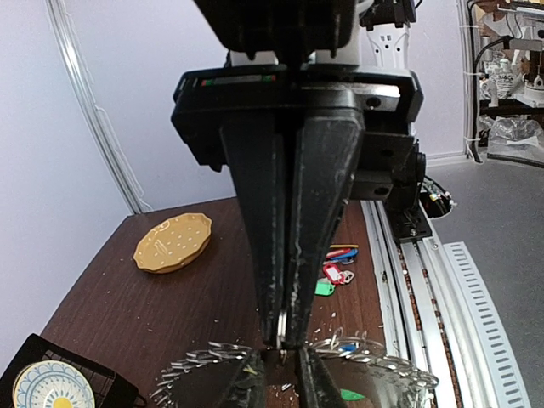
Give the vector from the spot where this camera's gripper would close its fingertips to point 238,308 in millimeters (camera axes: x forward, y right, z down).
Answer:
(333, -67, 98)

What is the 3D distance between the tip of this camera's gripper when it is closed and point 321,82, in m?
0.100

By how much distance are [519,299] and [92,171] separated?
3.324 feet

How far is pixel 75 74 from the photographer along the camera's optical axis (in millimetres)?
624

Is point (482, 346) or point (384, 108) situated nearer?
point (384, 108)

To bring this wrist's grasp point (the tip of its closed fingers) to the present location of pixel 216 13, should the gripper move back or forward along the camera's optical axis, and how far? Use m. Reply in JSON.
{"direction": "back", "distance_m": 0.040}

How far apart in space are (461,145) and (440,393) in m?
0.620

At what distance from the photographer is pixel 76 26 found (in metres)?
0.558

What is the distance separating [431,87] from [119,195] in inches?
37.08

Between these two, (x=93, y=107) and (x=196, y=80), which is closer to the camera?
(x=196, y=80)

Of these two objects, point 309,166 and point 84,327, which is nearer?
point 309,166

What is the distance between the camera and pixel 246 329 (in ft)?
1.279

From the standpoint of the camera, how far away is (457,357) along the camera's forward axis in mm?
265

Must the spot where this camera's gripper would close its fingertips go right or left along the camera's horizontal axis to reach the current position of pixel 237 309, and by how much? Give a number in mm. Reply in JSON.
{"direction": "left", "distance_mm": 68}

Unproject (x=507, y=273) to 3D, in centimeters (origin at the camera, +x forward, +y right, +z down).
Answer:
(32.9, 33.9, 9.1)

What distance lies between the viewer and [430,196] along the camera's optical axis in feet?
1.744

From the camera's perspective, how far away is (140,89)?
666 millimetres

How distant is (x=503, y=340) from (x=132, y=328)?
0.570 meters

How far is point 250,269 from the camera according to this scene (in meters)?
0.499

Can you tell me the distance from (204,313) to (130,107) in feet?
2.003

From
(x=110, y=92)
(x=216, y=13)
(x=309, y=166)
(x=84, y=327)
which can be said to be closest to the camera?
(x=216, y=13)

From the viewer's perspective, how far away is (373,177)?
12.7cm

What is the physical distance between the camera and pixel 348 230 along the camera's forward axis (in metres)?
0.521

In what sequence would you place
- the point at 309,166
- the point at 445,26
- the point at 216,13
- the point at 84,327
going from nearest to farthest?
the point at 216,13
the point at 309,166
the point at 84,327
the point at 445,26

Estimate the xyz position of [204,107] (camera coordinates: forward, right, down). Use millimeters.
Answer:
(96, -27, -38)

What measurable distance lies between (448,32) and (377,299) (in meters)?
0.601

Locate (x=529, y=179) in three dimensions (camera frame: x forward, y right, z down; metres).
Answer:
(0.478, 0.566, -0.074)
